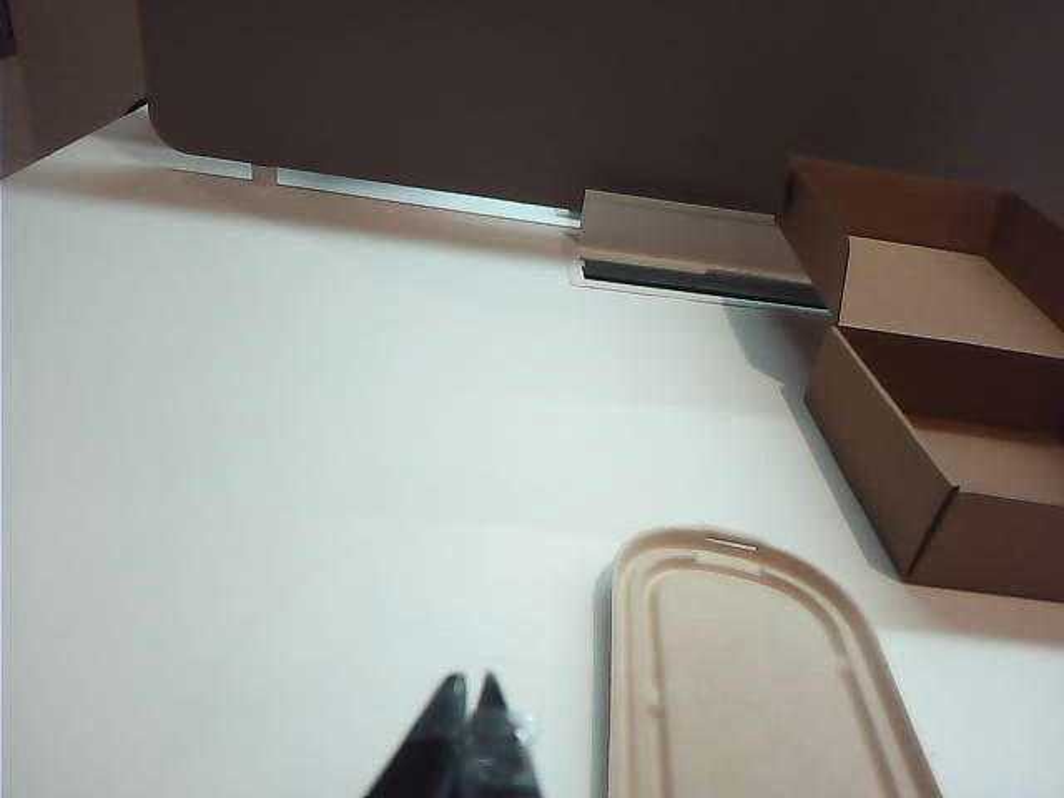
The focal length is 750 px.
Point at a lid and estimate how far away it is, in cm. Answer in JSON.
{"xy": [748, 674], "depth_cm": 33.2}
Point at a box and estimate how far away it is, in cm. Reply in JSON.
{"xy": [940, 418], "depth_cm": 55.6}
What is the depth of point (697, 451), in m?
0.475
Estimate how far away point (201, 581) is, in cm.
32.9
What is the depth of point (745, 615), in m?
0.361
